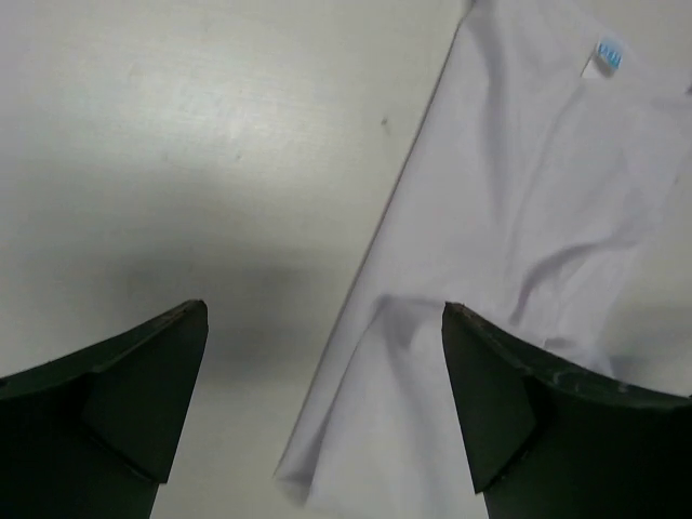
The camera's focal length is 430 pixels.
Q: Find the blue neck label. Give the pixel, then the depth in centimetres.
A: (610, 52), 29.1 cm
